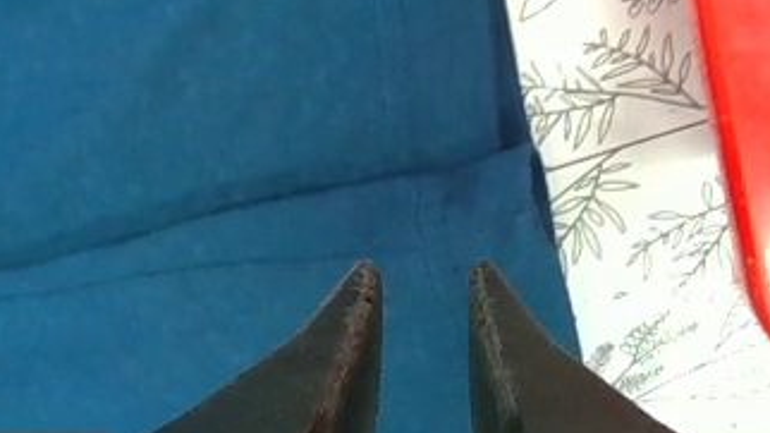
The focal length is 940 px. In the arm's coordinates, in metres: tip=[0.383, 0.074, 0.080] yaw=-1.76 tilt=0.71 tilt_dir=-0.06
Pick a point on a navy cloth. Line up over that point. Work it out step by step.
Navy cloth: at (87, 32)
Where the gripper would land: (457, 201)
Gap right in the image ~ -0.084 m
Gap up in the image ~ 0.037 m
Image right, in the arm's axes = (cos(yaw), sin(yaw)) = (cos(-1.76), sin(-1.76)) = (-0.188, -0.982)
Image up, in the arm's axes = (-sin(yaw), cos(yaw)) = (0.982, -0.188)
Move = gap right * image right + gap up * image up = -0.084 * (-0.188, -0.982) + 0.037 * (0.982, -0.188) = (0.052, 0.076) m
Goal = tip + move = (0.383, 0.074) + (0.052, 0.076) = (0.435, 0.150) m
Length of the move = sqrt(0.052**2 + 0.076**2) = 0.092 m
Already lined up (within 0.02 m)? 0.092 >= 0.02, so no
